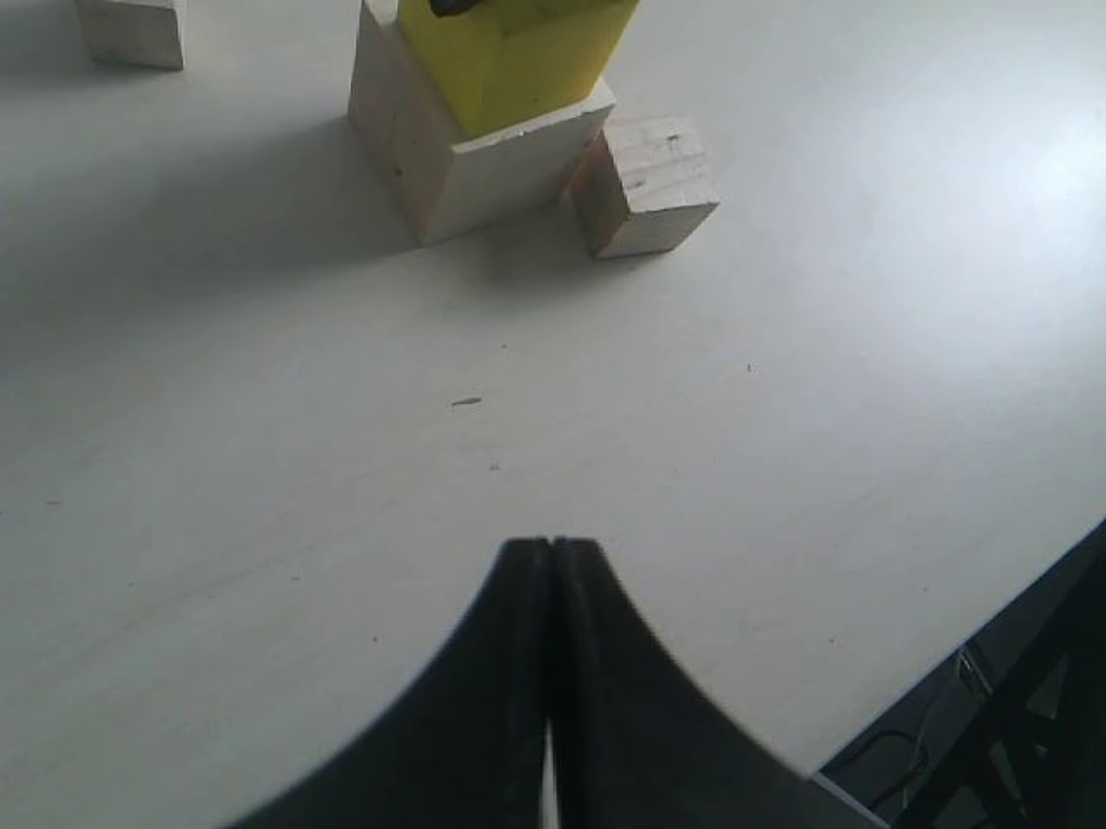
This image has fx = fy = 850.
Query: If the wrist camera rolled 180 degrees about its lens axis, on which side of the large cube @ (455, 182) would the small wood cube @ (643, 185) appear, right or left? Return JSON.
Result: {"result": "left"}
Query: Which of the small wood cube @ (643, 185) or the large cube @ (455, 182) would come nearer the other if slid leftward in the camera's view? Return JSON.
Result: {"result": "the small wood cube"}
